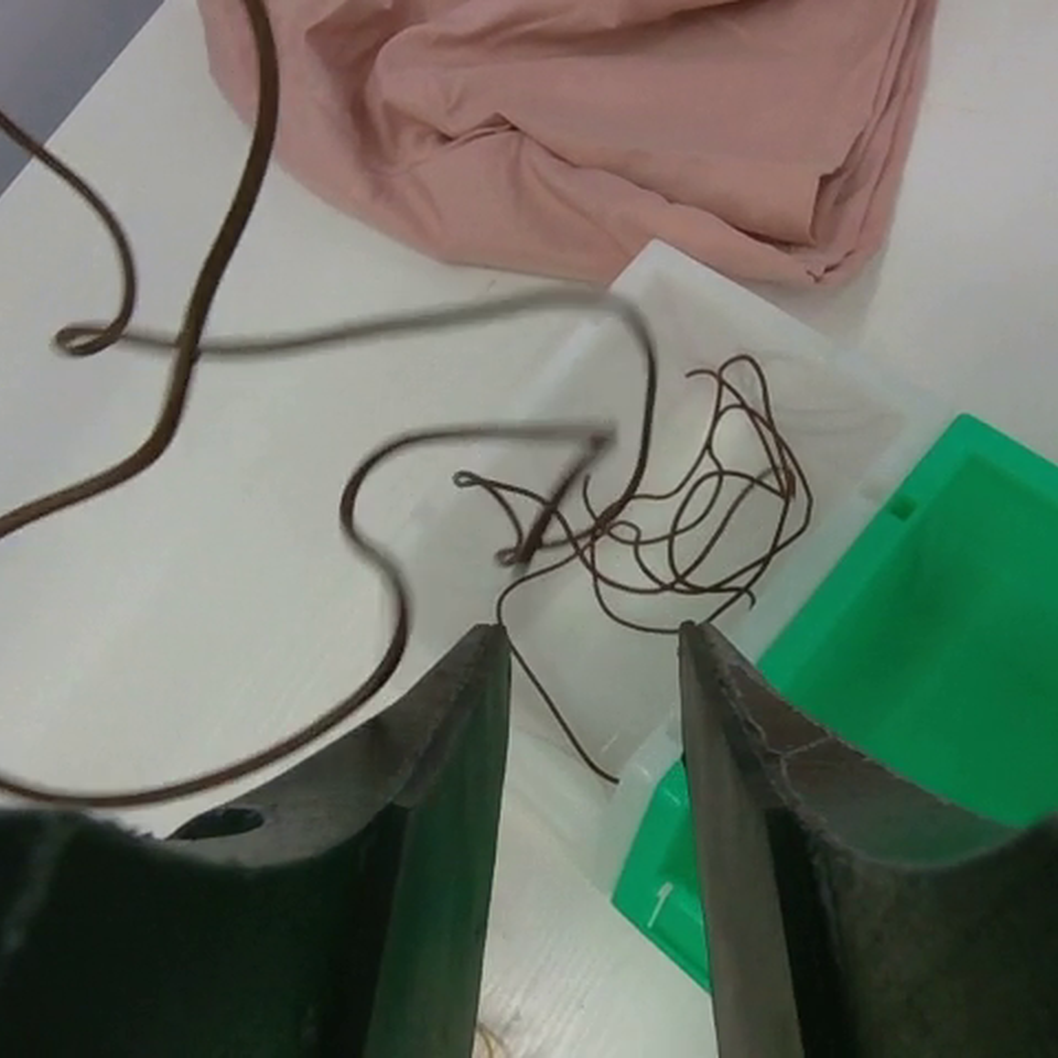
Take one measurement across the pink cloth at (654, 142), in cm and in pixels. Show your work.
True span ~ 30.0 cm
Opposite edges: (278, 142), (909, 142)
Apparent span = 909 - 278 = 631 px
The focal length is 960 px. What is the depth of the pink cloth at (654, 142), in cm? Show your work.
Distance from the camera = focal length * true span / apparent span = 960 * 30.0 / 631 = 45.6 cm
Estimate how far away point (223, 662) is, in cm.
40.9
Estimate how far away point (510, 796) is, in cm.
35.3
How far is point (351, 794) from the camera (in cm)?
8.1
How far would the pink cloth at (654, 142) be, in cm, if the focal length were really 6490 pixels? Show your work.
Distance from the camera = focal length * true span / apparent span = 6490 * 30.0 / 631 = 308.6 cm
